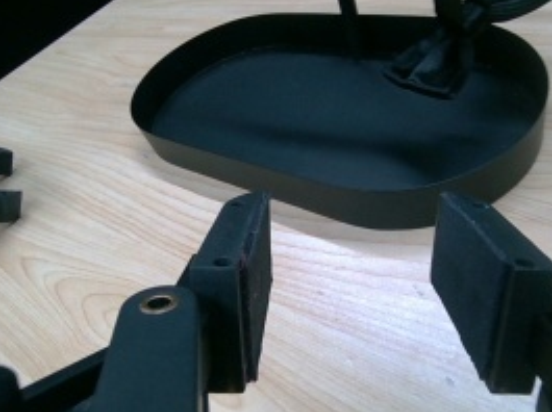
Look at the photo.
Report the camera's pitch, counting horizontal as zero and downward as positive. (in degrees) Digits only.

43

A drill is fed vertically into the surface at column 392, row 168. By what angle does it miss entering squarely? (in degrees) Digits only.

1

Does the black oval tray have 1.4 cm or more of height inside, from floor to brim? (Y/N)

Y.

